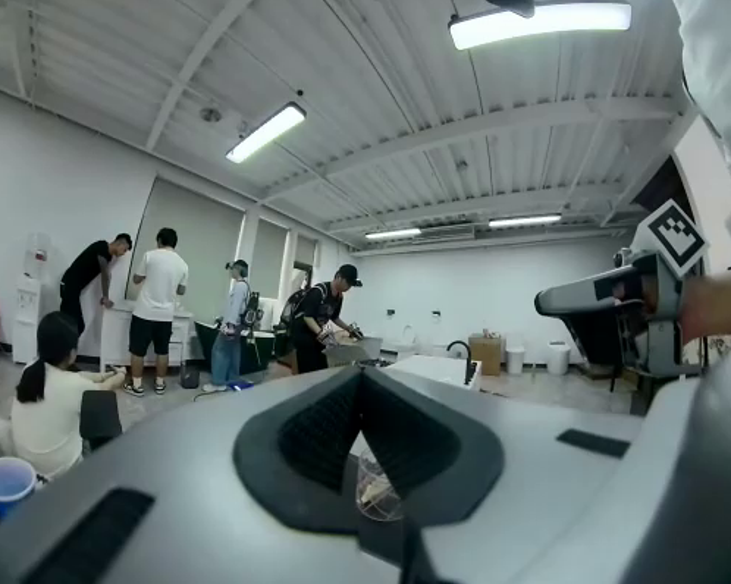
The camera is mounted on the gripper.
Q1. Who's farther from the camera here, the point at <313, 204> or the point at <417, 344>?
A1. The point at <417, 344>.

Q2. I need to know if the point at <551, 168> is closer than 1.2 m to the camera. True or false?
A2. False.

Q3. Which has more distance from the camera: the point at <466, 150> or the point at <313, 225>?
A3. The point at <313, 225>.

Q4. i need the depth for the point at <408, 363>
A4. 2.08 m.

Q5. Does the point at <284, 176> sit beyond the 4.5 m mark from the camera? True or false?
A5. False.

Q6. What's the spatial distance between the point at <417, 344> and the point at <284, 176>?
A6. 3.98 m.

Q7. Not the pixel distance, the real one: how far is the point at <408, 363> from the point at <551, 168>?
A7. 2.99 m.

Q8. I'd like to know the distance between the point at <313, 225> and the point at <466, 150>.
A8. 3.14 m.

